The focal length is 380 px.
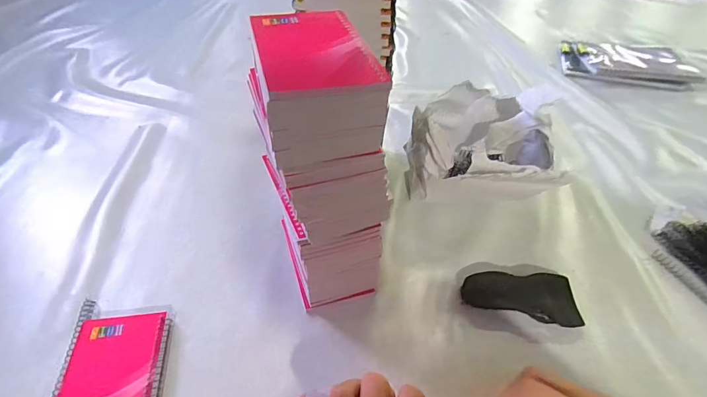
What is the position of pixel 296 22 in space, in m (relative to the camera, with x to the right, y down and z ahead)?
(-0.047, -0.144, 0.313)

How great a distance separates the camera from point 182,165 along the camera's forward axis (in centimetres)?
57.8

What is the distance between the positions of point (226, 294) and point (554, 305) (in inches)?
14.07

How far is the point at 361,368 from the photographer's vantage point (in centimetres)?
37.6

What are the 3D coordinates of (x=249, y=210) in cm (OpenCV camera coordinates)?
(-14.3, 1.6, 51.9)

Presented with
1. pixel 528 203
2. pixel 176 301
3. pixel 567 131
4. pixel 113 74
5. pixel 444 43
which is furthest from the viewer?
pixel 444 43

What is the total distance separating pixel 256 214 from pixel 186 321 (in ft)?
0.537

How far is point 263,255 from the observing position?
0.470 metres

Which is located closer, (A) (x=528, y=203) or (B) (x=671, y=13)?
(A) (x=528, y=203)

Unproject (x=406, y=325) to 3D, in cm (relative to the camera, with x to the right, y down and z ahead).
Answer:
(5.5, 13.5, 40.8)

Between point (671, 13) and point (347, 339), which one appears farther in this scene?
point (671, 13)

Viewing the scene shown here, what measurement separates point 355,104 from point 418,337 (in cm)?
25.8

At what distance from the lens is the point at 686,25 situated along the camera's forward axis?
1.056 meters

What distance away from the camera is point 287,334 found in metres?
0.400

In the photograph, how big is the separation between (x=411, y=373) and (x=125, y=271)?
1.121 ft

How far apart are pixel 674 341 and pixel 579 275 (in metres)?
0.102

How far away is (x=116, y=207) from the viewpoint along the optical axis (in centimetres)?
50.8

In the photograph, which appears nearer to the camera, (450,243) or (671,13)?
(450,243)

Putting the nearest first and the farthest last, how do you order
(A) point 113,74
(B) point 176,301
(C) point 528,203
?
(B) point 176,301, (C) point 528,203, (A) point 113,74

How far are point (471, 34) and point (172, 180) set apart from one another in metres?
0.766

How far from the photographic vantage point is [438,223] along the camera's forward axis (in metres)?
0.518

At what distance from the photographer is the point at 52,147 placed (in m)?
0.584

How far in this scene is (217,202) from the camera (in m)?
0.531
